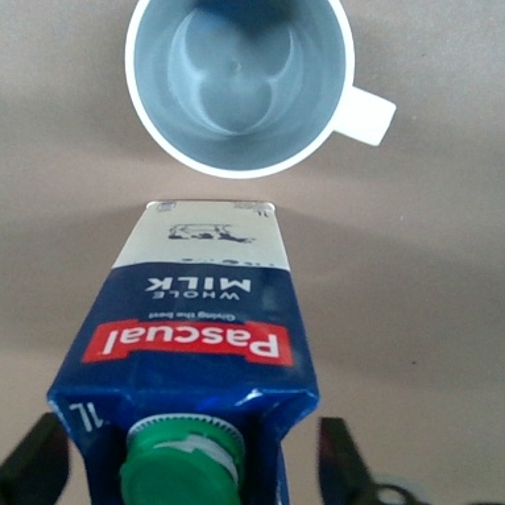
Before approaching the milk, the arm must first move 0.2 cm right and 4.3 cm up.
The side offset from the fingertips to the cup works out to 1.7 cm right.
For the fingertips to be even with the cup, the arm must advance 12.1 cm.
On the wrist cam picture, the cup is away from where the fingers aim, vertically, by 16.0 cm up.
